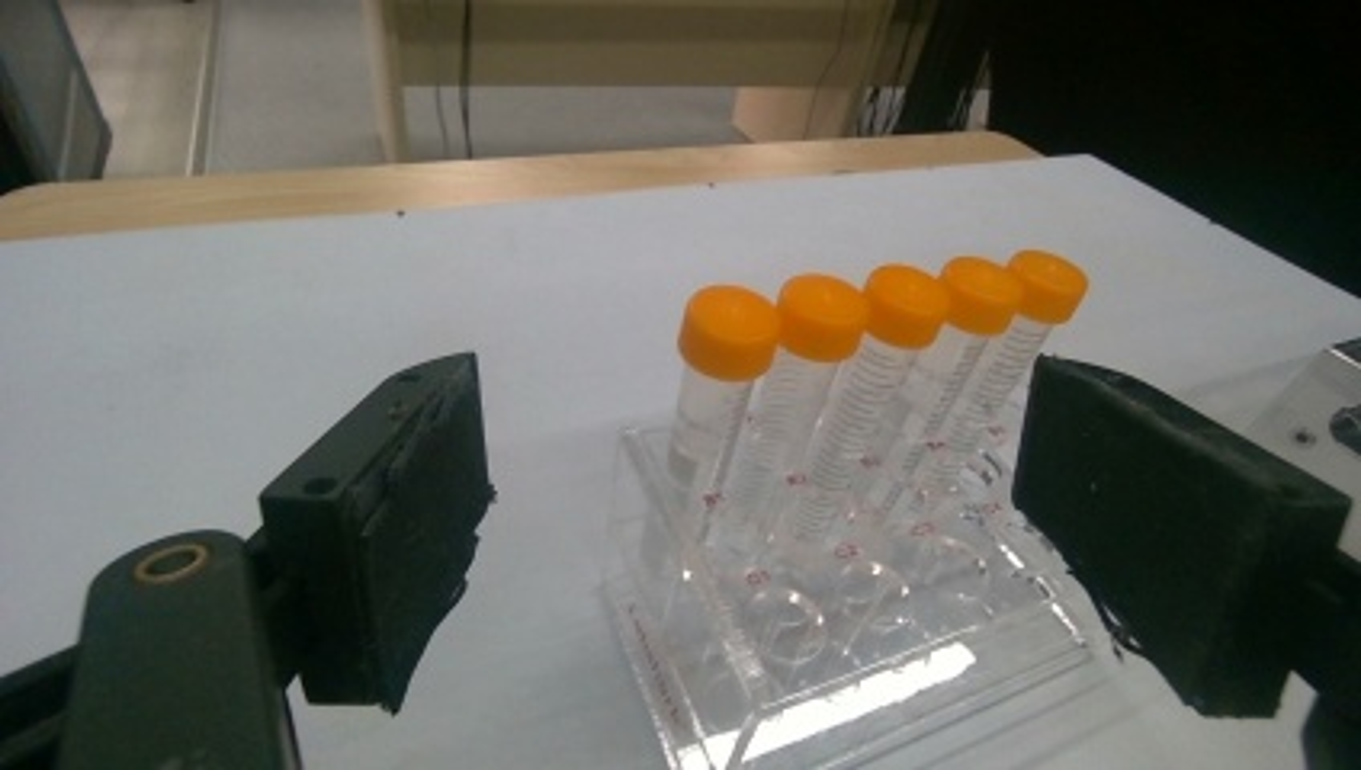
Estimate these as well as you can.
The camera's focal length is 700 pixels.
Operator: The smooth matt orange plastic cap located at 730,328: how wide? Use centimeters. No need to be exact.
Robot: 2
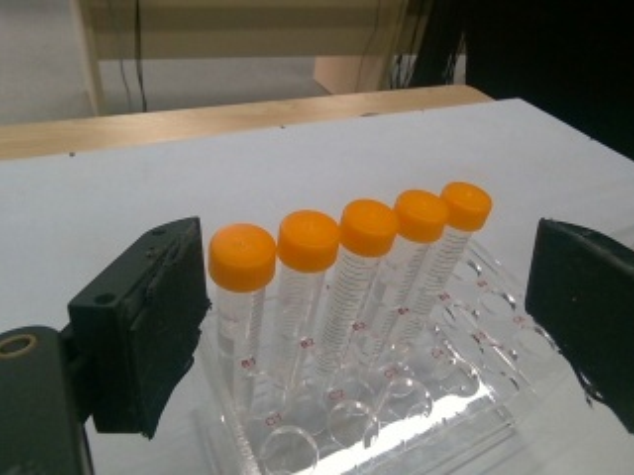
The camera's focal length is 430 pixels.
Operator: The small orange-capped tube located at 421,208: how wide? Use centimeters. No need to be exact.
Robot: 2
